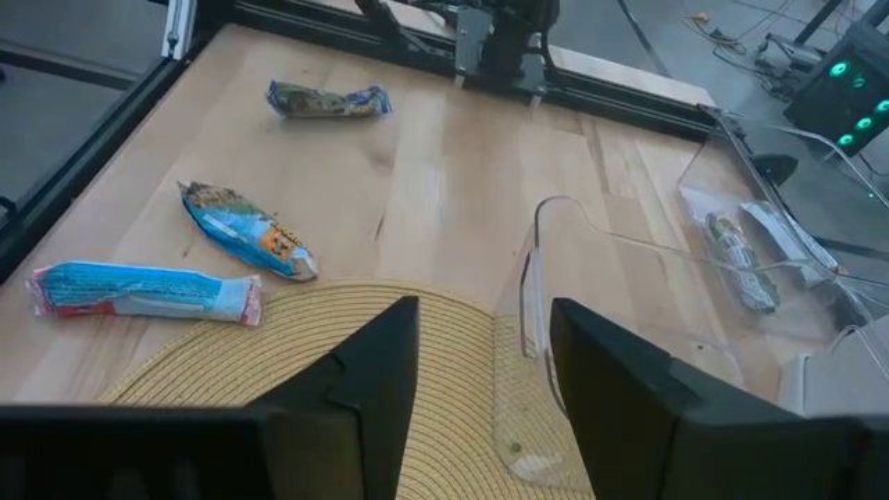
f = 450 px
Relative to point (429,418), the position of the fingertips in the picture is higher.
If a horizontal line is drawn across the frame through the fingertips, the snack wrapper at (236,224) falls above it.
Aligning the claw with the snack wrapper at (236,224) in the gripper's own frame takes 166 millimeters left and 45 millimeters down.
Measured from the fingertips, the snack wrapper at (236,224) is 283 millimeters away.
